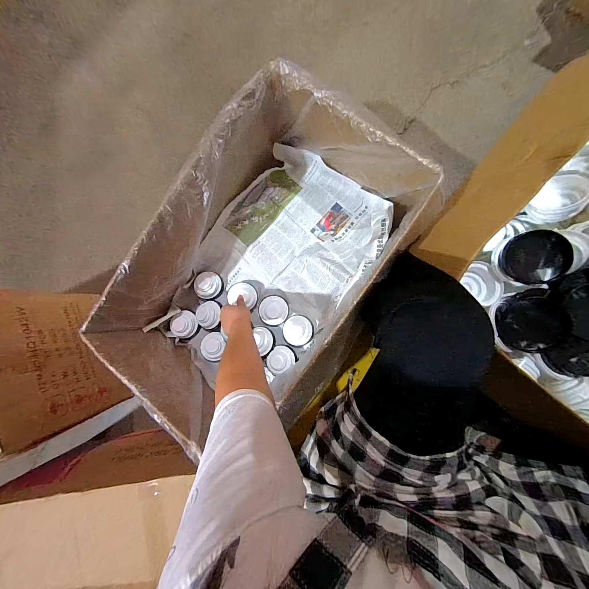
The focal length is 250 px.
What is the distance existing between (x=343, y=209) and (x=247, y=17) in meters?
0.835

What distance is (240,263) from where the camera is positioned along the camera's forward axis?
0.748m

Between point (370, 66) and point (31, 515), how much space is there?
143.3 centimetres

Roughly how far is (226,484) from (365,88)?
1.053 m

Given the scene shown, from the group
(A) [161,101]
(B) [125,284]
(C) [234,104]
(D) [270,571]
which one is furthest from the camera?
(A) [161,101]

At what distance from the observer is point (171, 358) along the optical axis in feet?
2.051

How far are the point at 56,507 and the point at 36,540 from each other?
0.258 ft

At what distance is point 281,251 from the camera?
724 millimetres

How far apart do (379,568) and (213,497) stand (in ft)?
0.449

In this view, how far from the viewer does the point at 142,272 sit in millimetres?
552

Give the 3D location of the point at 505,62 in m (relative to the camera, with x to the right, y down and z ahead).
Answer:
(0.616, -0.678, 0.735)

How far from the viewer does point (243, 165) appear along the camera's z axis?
62.1cm

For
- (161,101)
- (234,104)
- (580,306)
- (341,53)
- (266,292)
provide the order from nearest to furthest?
(580,306) < (234,104) < (266,292) < (341,53) < (161,101)

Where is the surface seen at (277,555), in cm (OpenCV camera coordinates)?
(-1.1, 16.9, 16.2)

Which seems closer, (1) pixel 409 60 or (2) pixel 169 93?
(1) pixel 409 60

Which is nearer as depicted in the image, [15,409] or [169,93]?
[15,409]

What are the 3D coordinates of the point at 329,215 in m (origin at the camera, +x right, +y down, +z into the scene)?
(0.100, -0.222, 0.710)

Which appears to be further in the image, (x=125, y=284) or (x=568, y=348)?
(x=125, y=284)

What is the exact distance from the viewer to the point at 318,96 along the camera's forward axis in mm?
471

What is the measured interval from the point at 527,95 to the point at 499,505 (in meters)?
1.038

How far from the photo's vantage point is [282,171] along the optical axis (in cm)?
71.6

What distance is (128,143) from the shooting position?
950 mm

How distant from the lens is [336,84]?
2.672 feet
